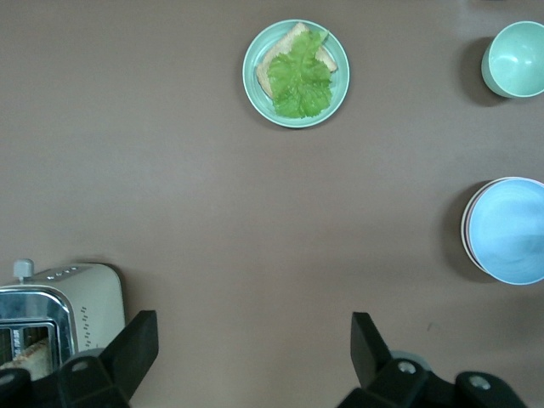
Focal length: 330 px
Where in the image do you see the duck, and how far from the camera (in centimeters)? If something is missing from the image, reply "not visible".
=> not visible
